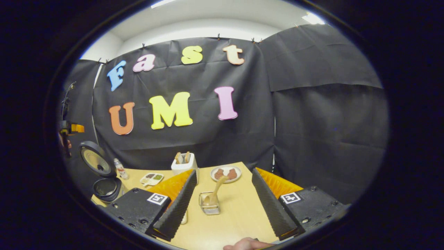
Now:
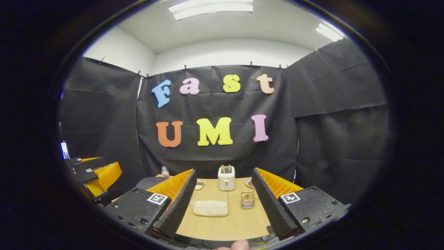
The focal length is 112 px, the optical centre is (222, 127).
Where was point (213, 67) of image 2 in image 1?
[173, 41]
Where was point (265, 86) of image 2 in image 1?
[233, 56]
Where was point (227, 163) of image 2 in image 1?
[186, 150]
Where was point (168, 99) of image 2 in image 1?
[121, 80]
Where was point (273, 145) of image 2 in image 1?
[244, 125]
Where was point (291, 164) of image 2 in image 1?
[268, 147]
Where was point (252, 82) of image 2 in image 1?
[217, 53]
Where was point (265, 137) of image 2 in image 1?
[234, 114]
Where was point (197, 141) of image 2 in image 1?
[151, 124]
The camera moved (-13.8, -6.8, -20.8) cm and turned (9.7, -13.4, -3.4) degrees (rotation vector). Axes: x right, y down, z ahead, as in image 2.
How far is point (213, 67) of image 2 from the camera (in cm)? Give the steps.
In image 1: (173, 41)
Lens distortion: too large to triangulate
Estimated depth ≈ 119.4 cm
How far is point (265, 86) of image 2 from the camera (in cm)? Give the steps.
In image 1: (233, 56)
Lens distortion: too large to triangulate
Estimated depth ≈ 117.9 cm
